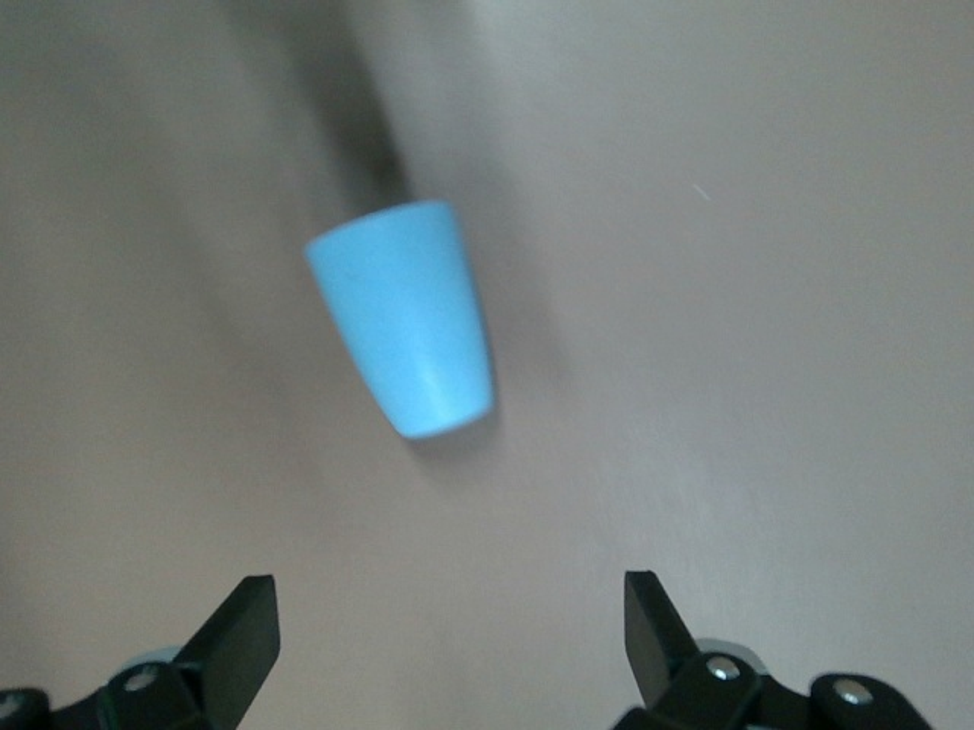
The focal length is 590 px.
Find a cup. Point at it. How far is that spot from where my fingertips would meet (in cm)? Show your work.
Where the fingertips would meet: pixel (451, 581), depth ≈ 16.4 cm
Cup: pixel (390, 269), depth ≈ 28.0 cm
Ahead = object depth - fingertip depth = 28.0 - 16.4 = 11.6 cm
Right of the fingertips ≈ -3.7 cm
Down from the fingertips ≈ -10.6 cm
Straight-line distance = √(ahead² + right² + down²) = √(11.6² + (-3.7)² + (-10.6)²) = 16.1 cm
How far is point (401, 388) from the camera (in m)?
0.296
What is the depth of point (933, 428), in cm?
31.1
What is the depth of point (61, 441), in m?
0.371
